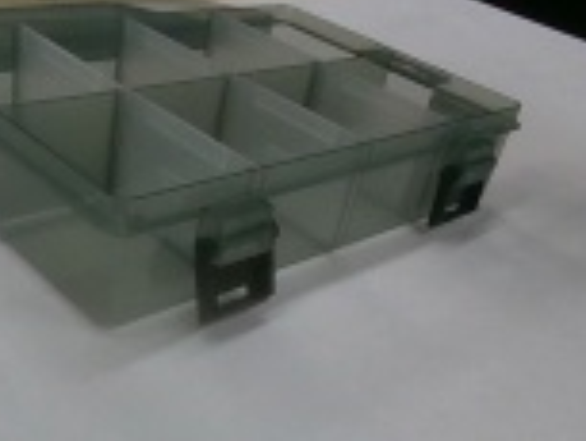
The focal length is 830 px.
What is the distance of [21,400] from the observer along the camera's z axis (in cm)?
18.8

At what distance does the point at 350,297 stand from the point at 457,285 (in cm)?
4.3

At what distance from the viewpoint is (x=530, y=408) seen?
0.234m

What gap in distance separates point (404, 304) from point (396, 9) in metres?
0.388

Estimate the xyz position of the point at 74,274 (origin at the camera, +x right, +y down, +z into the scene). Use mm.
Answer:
(-61, 15, 224)

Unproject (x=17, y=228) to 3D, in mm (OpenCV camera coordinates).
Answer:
(-81, 2, 237)

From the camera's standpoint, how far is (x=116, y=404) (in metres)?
0.194

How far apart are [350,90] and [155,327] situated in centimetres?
14.1

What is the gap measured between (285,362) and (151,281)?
0.140ft

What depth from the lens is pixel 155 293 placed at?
0.735 feet

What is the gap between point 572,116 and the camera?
0.480 meters

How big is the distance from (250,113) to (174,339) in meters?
0.102

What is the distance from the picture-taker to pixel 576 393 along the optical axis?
0.245 metres

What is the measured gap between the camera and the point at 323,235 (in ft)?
0.893

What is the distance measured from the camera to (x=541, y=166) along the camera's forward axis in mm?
402

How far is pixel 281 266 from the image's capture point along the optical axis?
26.5 cm

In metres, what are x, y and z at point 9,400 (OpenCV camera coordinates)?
(-0.067, 0.043, 0.187)
